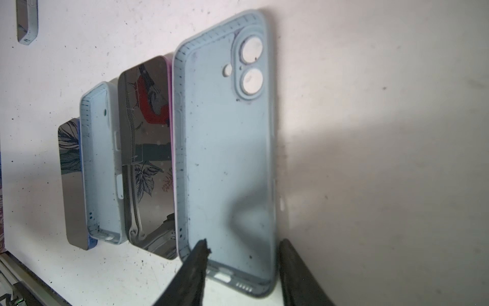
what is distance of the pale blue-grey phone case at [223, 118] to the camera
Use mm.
In camera coordinates, the pale blue-grey phone case at [223, 118] has a depth of 114mm.
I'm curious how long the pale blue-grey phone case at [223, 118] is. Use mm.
The object referred to as the pale blue-grey phone case at [223, 118] is roughly 159mm long.
